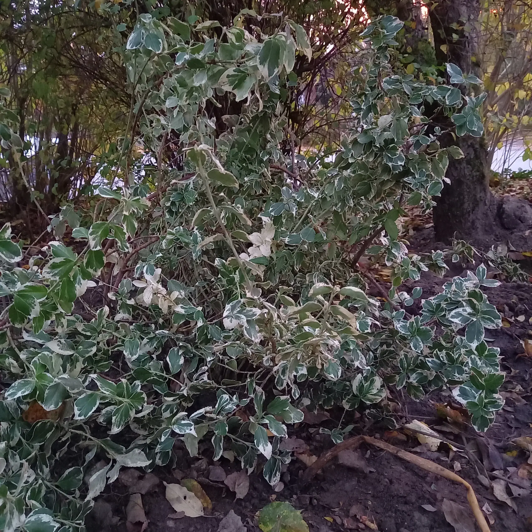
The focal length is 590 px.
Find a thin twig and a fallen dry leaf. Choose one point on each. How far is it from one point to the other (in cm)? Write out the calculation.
Thin twig: pixel (129, 258), depth ≈ 90.5 cm
Fallen dry leaf: pixel (41, 413), depth ≈ 85.8 cm
Difference across the image ≈ 25.3 cm
Depth difference = 90.5 − 85.8 = 4.7 cm
Distance = √(difference across the image² + depth difference²) = √(25.3² + 4.7²) = 25.7 cm
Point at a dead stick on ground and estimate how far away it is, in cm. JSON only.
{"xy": [329, 457], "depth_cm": 85.9}
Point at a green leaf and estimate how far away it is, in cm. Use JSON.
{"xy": [271, 57], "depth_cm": 68.1}
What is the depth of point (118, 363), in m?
1.027
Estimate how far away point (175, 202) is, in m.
0.908
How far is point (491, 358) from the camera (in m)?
0.770
